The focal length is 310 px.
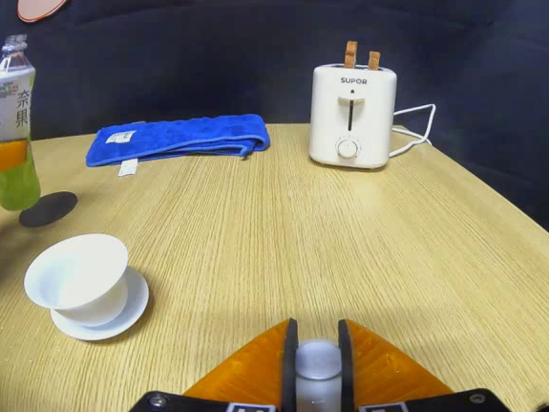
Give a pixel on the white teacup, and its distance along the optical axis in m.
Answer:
(79, 278), 0.182 m

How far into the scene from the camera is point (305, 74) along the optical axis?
0.573m

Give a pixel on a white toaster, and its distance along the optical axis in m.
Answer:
(352, 116), 0.402 m

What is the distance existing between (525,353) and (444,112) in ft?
2.035

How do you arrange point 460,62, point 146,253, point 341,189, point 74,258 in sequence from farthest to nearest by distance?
1. point 460,62
2. point 341,189
3. point 146,253
4. point 74,258

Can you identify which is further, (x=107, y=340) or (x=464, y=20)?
(x=464, y=20)

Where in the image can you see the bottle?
(10, 116)

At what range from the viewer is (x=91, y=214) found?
325mm

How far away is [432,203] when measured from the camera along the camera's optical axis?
347 mm

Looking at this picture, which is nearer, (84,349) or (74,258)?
(84,349)

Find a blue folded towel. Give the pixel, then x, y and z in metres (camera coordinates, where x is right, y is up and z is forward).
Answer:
(178, 137), at (-0.164, 0.132, 0.506)

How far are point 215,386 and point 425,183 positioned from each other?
405 mm

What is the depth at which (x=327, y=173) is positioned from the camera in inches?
16.98

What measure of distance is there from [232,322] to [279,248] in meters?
0.097

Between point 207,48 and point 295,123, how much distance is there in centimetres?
25.8

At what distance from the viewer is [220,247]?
275 millimetres

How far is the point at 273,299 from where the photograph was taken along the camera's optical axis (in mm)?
214

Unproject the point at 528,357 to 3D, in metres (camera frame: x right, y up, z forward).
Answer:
(0.167, -0.116, 0.134)

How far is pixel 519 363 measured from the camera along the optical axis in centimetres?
13.2

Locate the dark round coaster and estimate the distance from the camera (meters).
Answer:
[48, 208], 0.333 meters

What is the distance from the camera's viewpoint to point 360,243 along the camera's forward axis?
10.87 inches

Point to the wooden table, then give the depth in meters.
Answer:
(369, 249), 0.266 meters

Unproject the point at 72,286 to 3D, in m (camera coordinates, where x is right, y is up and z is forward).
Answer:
(-0.140, -0.060, 0.175)
